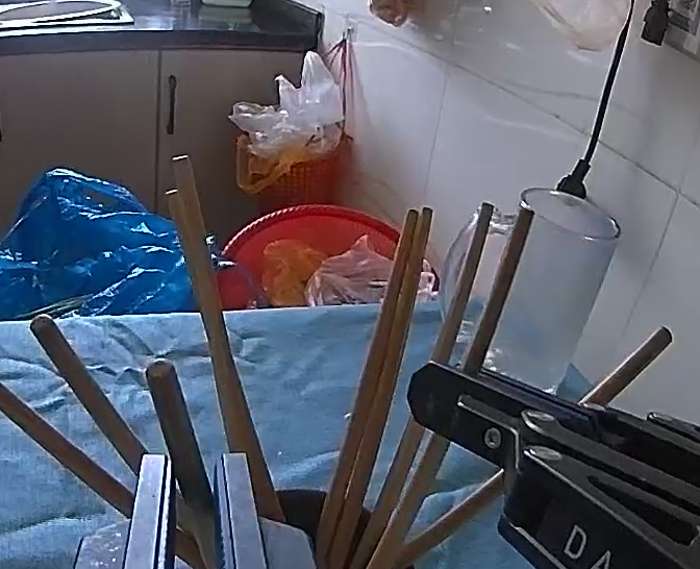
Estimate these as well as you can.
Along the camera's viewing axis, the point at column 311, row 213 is 94.6 cm out.
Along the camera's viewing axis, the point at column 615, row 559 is 8.9 cm out.
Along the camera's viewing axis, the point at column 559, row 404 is 16.7 cm out.
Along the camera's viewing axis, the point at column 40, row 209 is 79.1 cm out.
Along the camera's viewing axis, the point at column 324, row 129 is 117.1 cm out.
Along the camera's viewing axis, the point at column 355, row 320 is 54.5 cm out.
